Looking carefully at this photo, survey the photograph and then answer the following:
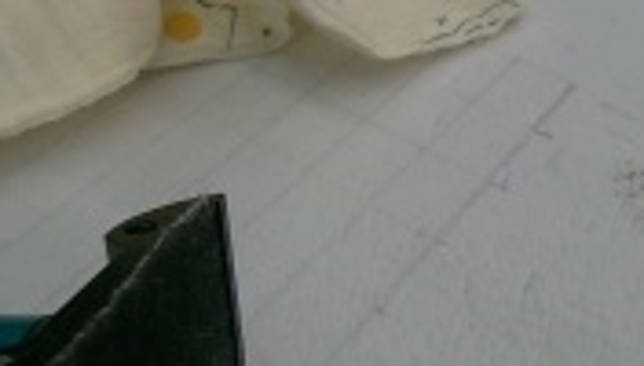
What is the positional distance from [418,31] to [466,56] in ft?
0.05

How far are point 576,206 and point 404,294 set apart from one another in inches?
1.98

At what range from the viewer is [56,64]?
20.9 cm

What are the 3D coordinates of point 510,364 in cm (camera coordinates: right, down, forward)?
(3.9, 3.8, 16.1)

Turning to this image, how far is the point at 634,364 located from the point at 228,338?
3.87 inches

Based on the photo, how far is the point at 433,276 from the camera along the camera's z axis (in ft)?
0.59

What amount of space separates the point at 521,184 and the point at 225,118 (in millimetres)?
81

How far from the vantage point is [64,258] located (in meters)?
0.19

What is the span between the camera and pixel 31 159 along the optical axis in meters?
0.21

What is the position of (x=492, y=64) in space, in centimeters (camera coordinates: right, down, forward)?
(5.0, -3.5, 23.0)

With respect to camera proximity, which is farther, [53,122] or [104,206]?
[53,122]

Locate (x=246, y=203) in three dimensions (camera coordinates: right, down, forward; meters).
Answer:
(-0.017, 0.005, 0.198)

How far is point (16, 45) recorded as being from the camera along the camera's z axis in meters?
0.21

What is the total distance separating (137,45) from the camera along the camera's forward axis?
217 mm

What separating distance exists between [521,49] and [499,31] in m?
0.01

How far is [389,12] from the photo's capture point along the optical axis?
247 millimetres

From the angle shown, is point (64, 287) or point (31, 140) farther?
point (31, 140)

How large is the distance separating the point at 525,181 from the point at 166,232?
128mm

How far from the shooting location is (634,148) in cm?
20.3

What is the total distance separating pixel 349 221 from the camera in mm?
192
